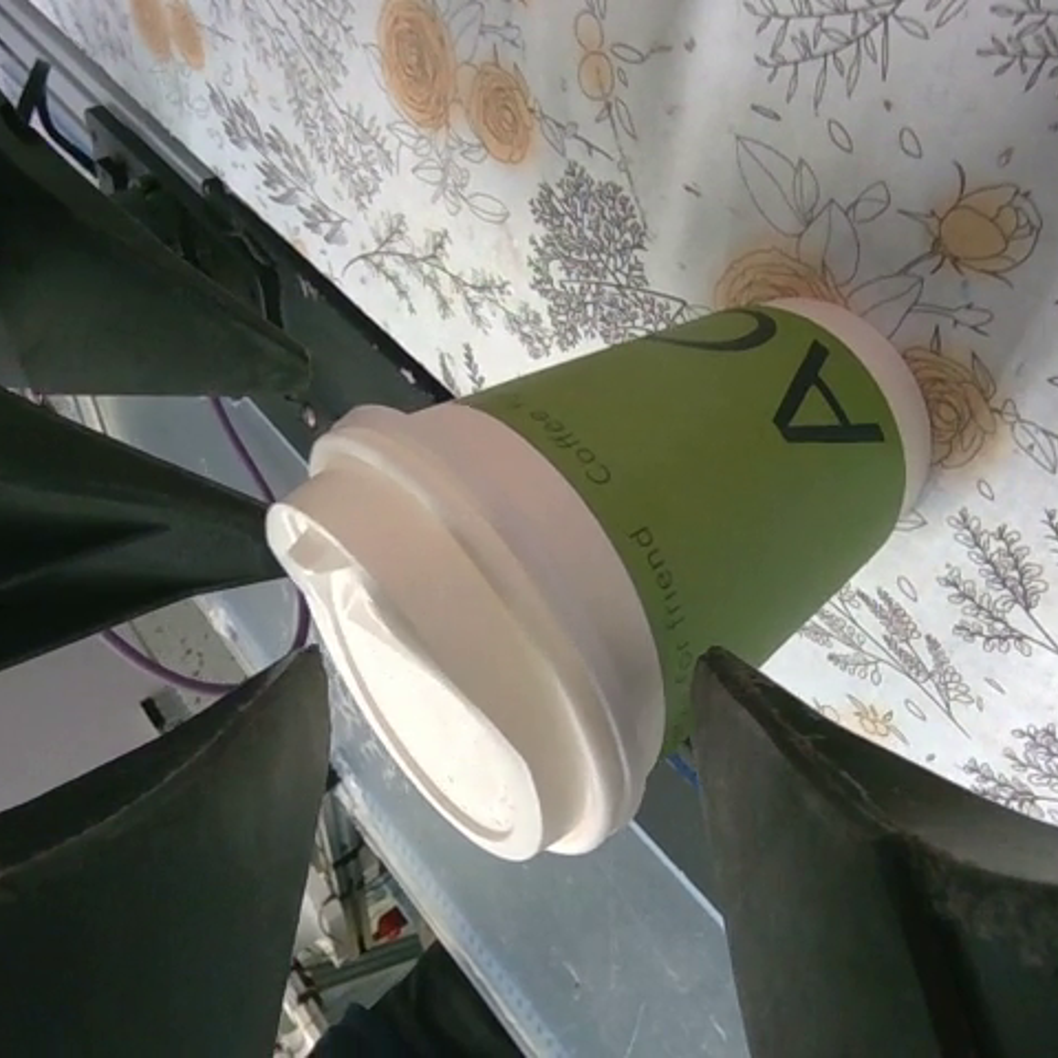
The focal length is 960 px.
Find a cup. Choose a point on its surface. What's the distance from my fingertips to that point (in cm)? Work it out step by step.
Where the fingertips would meet: at (508, 657), depth ≈ 14.9 cm
Cup: at (560, 530), depth ≈ 14.6 cm
Forward = object depth − fingertip depth = 14.6 − 14.9 = -0.3 cm
Right of the fingertips ≈ 0.8 cm
Down from the fingertips ≈ -2.0 cm
Distance = √(forward² + right² + down²) = √((-0.3)² + 0.8² + (-2.0)²) = 2.2 cm
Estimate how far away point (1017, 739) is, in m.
0.224
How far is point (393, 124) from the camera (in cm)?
31.3
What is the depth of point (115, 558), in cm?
18.4
